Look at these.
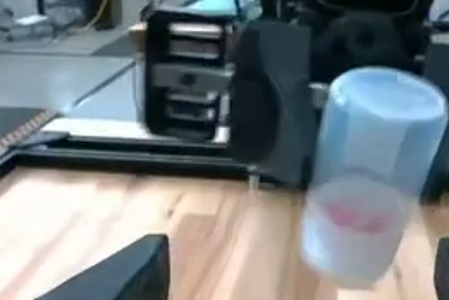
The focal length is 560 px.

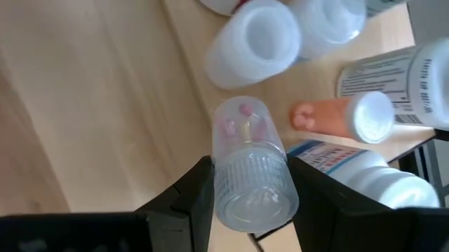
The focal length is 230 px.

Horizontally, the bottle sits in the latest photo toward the right.
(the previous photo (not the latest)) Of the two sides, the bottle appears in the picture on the right.
